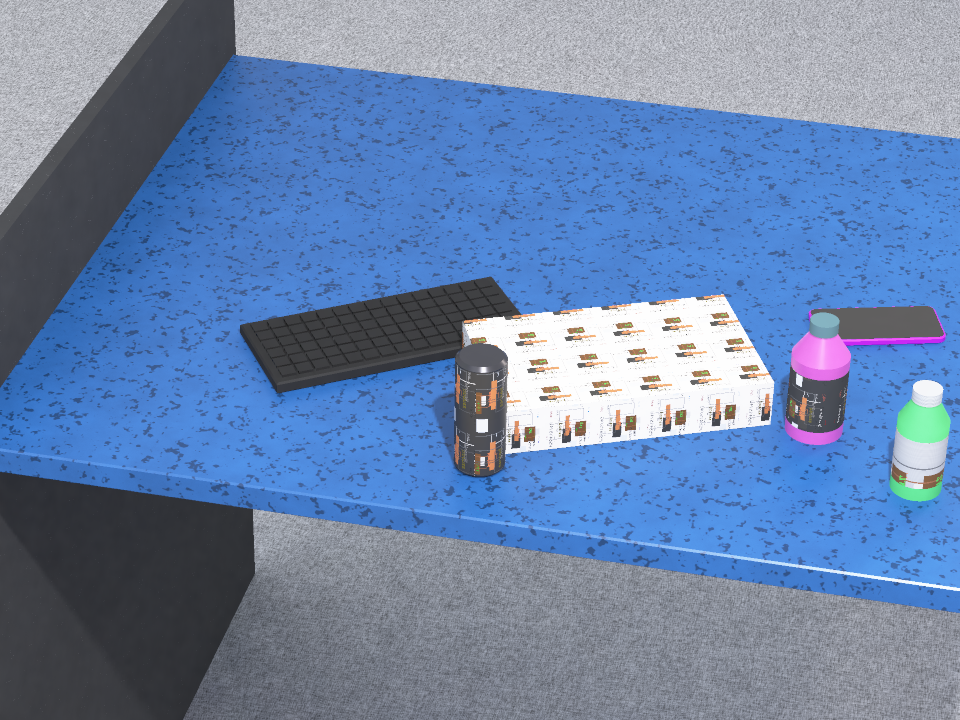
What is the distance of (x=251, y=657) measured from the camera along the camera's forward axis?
378.2cm

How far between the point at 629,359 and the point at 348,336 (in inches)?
12.65

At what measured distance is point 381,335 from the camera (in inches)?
112.16

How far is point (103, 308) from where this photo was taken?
114.93 inches

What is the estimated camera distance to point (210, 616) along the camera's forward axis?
147.00 inches

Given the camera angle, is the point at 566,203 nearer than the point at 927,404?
No

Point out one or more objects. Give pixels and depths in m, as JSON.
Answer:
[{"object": "can", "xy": [480, 410], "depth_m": 2.604}, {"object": "phone", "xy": [887, 325], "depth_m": 2.901}]

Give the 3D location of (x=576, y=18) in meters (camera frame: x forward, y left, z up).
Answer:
(5.643, -0.210, 0.742)

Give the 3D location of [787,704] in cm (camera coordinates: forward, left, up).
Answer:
(371.3, -44.0, -49.3)

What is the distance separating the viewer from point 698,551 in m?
2.555

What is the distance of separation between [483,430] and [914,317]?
582 millimetres

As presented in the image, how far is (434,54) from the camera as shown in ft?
17.980

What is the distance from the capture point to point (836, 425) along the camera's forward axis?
8.888ft

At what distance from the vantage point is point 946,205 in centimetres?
315.4

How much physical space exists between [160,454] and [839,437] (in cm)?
70.9

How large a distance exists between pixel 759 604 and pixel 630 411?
128.2 cm

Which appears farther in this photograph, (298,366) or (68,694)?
(68,694)

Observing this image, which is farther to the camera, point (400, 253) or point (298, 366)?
point (400, 253)
